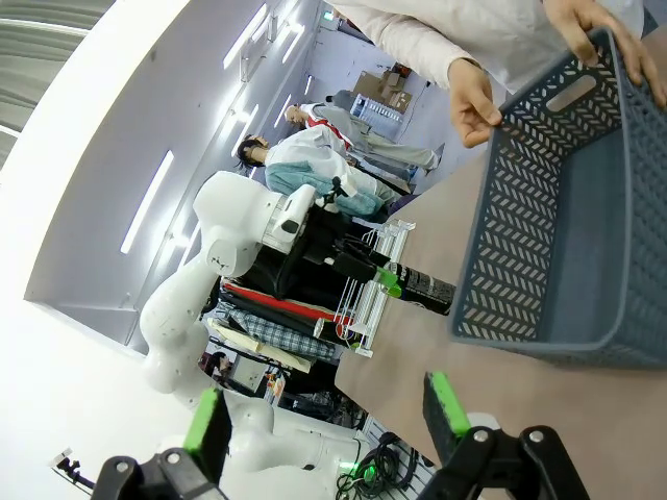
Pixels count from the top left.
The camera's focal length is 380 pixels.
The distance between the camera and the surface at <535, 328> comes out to 0.435 metres.
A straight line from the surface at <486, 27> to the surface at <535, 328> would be 0.497 metres long.
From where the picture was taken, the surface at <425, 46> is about 0.549 metres away.
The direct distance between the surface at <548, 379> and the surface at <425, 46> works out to 0.545 metres.
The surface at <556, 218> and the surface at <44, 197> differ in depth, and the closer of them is the surface at <556, 218>.
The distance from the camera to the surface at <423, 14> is 0.560 metres.
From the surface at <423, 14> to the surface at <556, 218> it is 0.417 metres.
